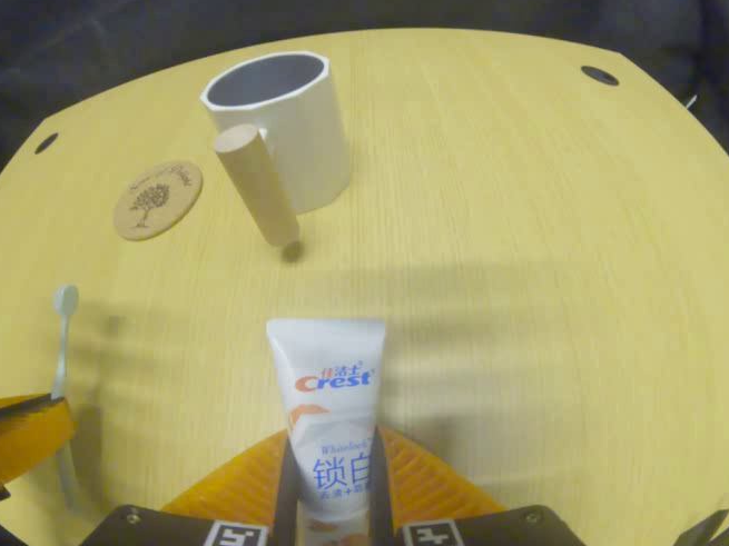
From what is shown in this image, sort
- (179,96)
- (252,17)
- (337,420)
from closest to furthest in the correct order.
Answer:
(337,420) < (179,96) < (252,17)

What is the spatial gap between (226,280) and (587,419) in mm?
221

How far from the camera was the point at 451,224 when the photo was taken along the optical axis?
206mm

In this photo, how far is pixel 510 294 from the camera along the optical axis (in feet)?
0.58

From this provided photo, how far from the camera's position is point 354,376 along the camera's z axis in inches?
4.40

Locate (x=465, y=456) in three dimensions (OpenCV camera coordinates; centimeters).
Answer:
(4.9, 9.5, 13.9)

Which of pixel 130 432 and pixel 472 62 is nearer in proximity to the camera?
pixel 130 432

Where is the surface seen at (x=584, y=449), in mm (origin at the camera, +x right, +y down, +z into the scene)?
(112, 97, 130)

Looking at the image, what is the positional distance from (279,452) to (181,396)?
0.09m

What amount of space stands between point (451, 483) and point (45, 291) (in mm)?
334

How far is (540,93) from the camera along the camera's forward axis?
0.897 feet

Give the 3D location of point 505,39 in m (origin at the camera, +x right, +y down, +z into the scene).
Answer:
(0.200, -0.357, 0.352)

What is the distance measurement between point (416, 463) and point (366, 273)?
11.7 cm

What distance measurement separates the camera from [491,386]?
155mm

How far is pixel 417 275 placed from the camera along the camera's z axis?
0.627 feet

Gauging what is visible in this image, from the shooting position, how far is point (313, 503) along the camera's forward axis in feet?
0.35

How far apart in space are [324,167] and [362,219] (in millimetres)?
43

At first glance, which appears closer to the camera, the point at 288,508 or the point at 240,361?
the point at 288,508

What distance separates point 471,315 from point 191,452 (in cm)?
17.0

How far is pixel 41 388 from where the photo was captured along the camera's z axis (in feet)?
0.56

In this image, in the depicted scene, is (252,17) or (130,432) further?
(252,17)

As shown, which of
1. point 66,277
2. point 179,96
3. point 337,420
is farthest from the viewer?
point 179,96

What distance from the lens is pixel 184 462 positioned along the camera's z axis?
5.78 inches
